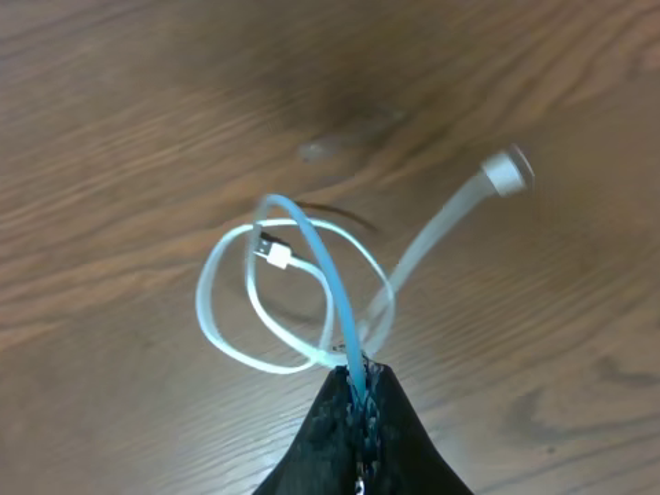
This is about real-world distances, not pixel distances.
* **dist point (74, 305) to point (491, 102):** 13.3 inches
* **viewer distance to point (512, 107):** 13.0 inches
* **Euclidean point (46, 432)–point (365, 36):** 14.4 inches
